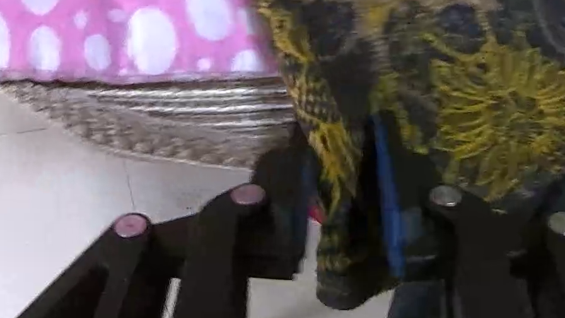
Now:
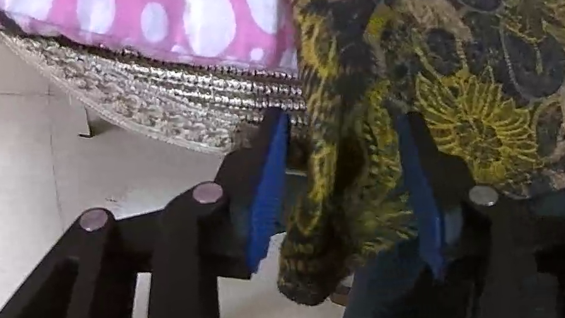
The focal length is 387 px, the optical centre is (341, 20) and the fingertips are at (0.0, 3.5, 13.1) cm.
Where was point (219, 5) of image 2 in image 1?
[160, 23]
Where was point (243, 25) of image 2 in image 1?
[186, 38]
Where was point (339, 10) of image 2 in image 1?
[315, 4]
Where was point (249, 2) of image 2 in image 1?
[192, 14]
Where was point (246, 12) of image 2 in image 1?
[189, 24]
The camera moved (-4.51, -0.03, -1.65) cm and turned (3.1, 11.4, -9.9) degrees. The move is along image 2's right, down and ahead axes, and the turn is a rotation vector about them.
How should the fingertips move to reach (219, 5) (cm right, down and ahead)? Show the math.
Match in image 1: (160, 23)
Lens distortion: large, but it mostly cancels out here
Without the rotation = (160, 23) rotated by (-3.1, -11.4, 9.9) degrees = (56, 3)
Disparity in x = 56 − 219 = -163 px
Pixels from centre = 56 − 341 = -285 px
Depth = (focal length × move right − pixels from centre × move ahead) / disparity = (387 × (-4.51) − (-285) × (-1.65)) / (-163) = (-1745.37 − 470.25) / (-163) = -2215.62 / (-163) = 13.6 cm
Right of the camera = (x − centre x) × depth / focal length = (219 − 341) × 13.6 / 387 = -4.3 cm
Down from the camera = (y − centre y) × depth / focal length = (5 − 20) × 13.6 / 387 = -0.5 cm
Offset = (right, down, depth) − fingertips = (-4.3, -0.5, 13.6) − (0.0, 3.5, 13.1) = (-4.3, -4.0, 0.5) cm
Would the fingertips close on that exact spot? no
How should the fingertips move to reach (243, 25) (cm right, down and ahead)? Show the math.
Match in image 1: (186, 38)
Lens distortion: small
Without the rotation = (186, 38) rotated by (-3.1, -11.4, 9.9) degrees = (85, 25)
Disparity in x = 85 − 243 = -158 px
Pixels from centre = 85 − 341 = -256 px
Depth = (focal length × move right − pixels from centre × move ahead) / disparity = (387 × (-4.51) − (-256) × (-1.65)) / (-158) = (-1745.37 − 422.4) / (-158) = -2167.77 / (-158) = 13.7 cm
Right of the camera = (x − centre x) × depth / focal length = (243 − 341) × 13.7 / 387 = -3.5 cm
Down from the camera = (y − centre y) × depth / focal length = (25 − 20) × 13.7 / 387 = 0.2 cm
Offset = (right, down, depth) − fingertips = (-3.5, 0.2, 13.7) − (0.0, 3.5, 13.1) = (-3.5, -3.3, 0.6) cm
Would the fingertips close on that exact spot? no
